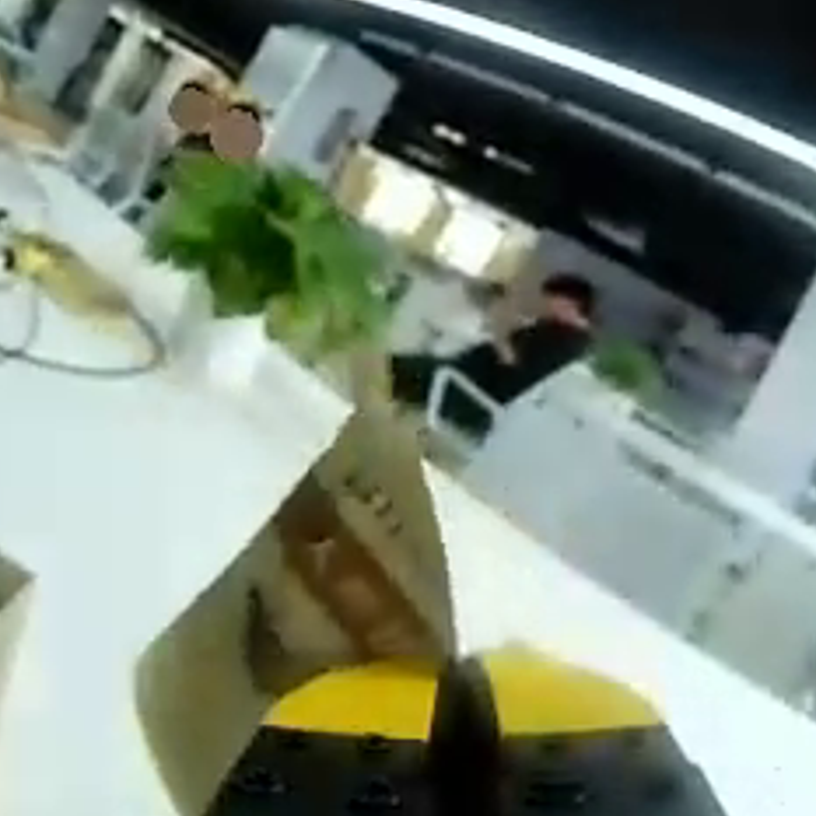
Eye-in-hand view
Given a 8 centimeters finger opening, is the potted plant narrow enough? No
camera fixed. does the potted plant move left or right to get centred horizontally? Right
